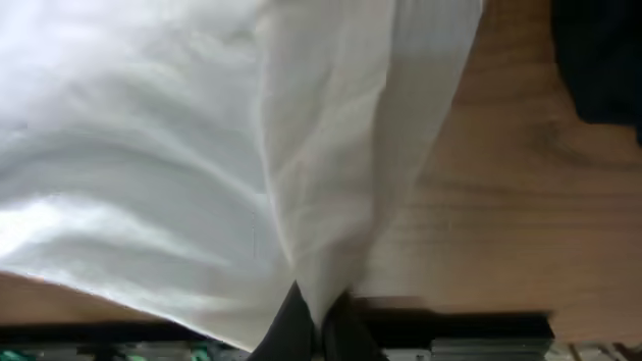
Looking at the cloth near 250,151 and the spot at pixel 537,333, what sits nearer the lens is the cloth near 250,151.
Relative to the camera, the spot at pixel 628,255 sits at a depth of 23 centimetres.
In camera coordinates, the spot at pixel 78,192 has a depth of 21 centimetres.
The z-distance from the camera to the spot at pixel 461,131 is 17 centimetres.
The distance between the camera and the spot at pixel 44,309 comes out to 34 centimetres.
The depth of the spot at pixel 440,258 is 24 centimetres.
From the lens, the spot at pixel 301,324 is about 7 centimetres away.
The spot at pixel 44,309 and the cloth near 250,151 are 33 centimetres apart.
